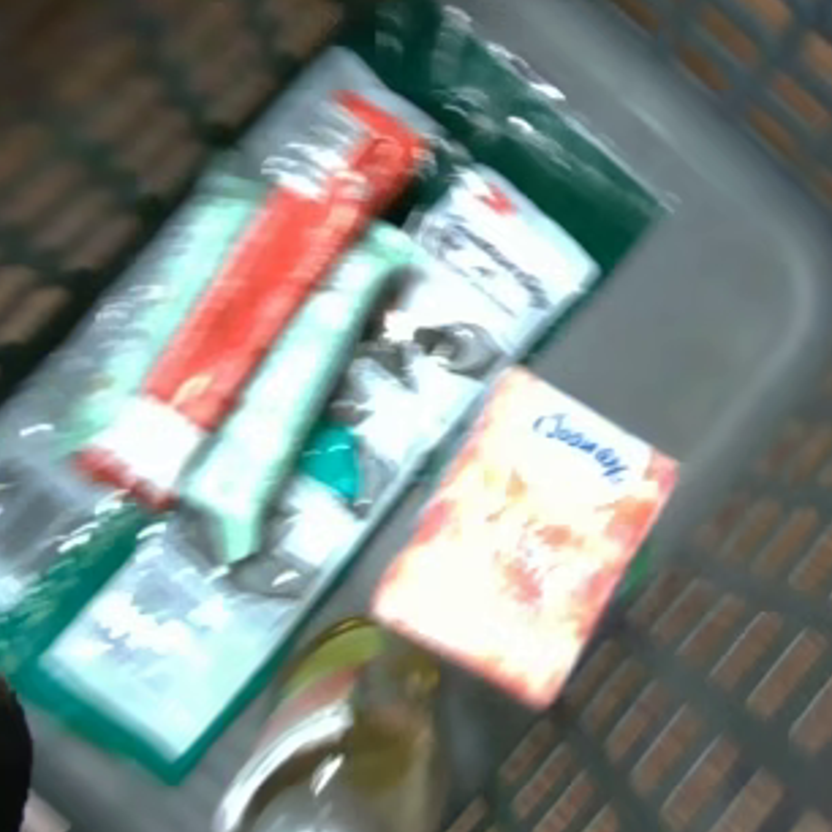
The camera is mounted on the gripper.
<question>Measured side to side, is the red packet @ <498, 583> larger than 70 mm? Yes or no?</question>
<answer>no</answer>
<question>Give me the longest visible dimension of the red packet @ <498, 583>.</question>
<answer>I make the red packet @ <498, 583> about 72 mm.</answer>
